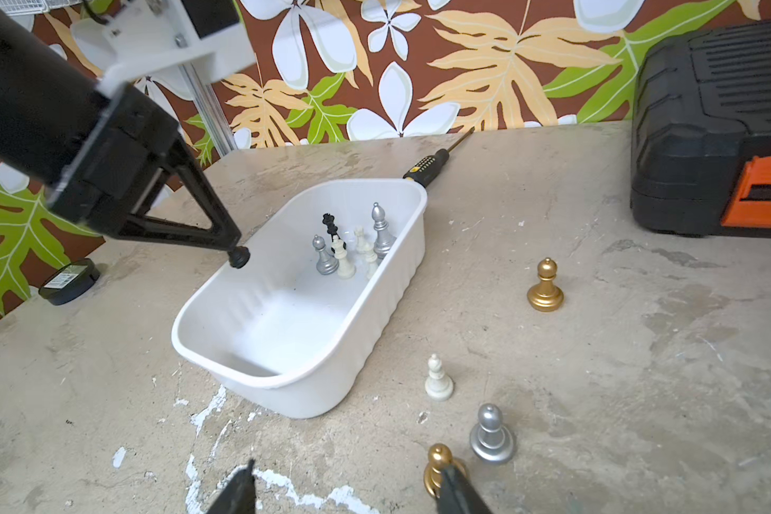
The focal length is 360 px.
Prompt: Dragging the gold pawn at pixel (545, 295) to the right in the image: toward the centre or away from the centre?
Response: away from the centre

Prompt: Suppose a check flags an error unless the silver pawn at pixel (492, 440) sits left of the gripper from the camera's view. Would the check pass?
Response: no

